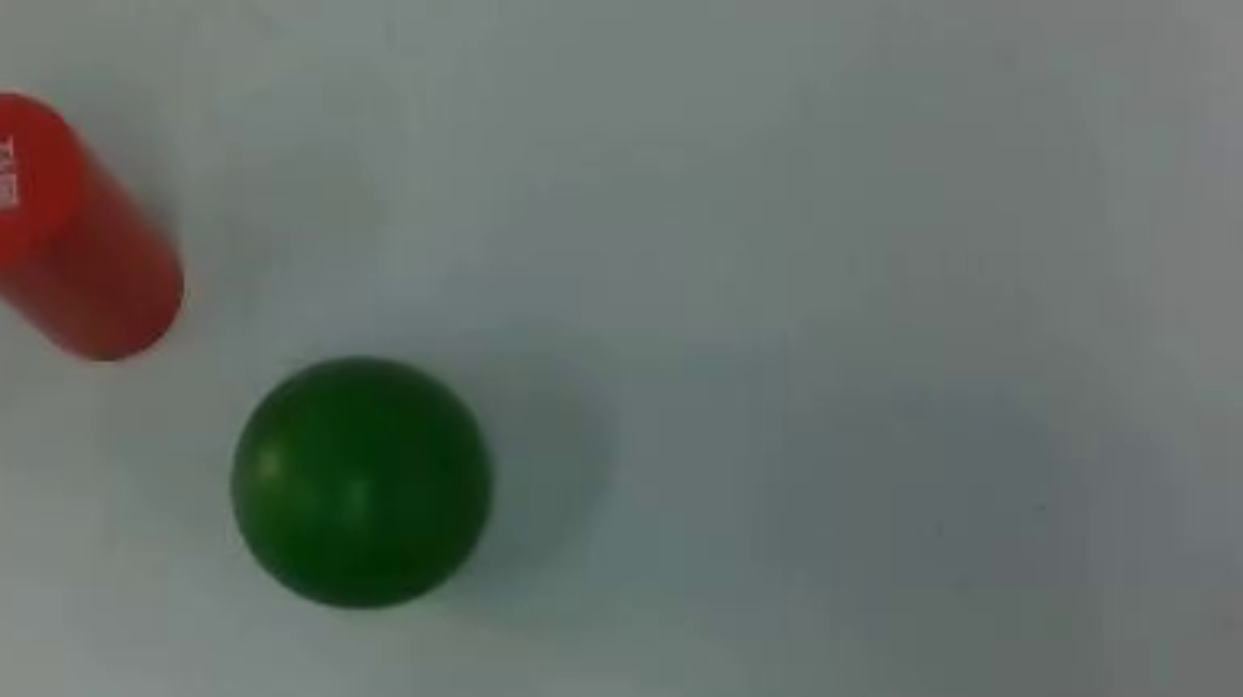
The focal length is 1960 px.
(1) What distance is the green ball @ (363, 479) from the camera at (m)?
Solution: 0.319 meters
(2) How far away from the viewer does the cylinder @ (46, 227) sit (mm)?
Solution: 312 millimeters
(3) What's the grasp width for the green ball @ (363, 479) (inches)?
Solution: 1.7 inches
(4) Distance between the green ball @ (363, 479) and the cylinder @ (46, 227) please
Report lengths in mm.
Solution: 64 millimeters
